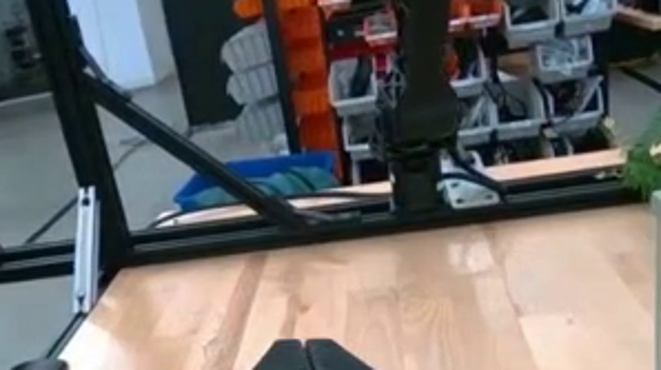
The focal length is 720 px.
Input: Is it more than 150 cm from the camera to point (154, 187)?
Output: Yes
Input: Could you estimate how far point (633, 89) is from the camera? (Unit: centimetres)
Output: 376.7
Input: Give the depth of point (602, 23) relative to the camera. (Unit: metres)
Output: 2.324
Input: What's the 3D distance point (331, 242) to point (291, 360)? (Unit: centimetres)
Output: 73.0
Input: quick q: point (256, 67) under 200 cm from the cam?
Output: No
